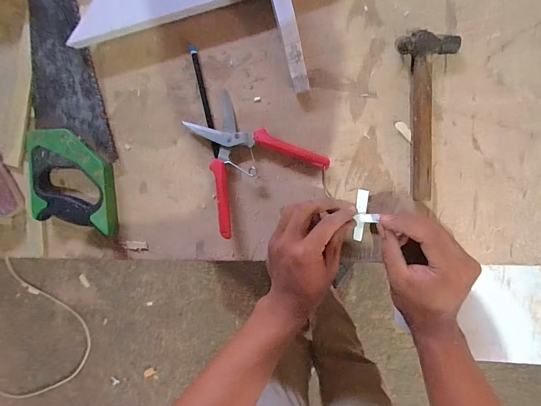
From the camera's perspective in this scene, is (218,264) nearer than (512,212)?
No

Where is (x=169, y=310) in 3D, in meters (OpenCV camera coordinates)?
(-0.424, 0.451, 1.292)

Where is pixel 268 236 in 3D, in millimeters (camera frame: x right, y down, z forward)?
(-2, 44, 398)

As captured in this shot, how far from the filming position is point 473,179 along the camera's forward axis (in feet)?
1.157

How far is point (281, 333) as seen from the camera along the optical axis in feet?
1.130

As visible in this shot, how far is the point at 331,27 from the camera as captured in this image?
36.3cm

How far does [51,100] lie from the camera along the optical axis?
40.9cm

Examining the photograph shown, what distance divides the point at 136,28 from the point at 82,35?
0.065 meters

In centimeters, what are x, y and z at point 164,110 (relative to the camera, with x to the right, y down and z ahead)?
(-13.9, -12.1, 40.1)

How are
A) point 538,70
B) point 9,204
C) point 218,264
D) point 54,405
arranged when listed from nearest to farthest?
point 538,70 < point 9,204 < point 218,264 < point 54,405

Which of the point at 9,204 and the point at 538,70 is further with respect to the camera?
the point at 9,204

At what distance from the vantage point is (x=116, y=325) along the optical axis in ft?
4.327

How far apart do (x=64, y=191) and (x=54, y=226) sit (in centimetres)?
5.6

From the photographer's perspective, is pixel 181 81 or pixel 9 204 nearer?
pixel 181 81

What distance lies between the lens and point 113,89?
0.410 metres

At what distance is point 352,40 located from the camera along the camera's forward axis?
14.21 inches

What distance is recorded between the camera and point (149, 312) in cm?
129.7

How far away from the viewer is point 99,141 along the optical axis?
408mm

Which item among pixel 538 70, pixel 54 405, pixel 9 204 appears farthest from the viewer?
pixel 54 405

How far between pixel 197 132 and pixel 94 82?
0.160 meters

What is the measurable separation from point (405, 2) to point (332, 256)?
1.002 ft

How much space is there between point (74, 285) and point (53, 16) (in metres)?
1.221

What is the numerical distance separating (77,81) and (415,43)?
0.424 m
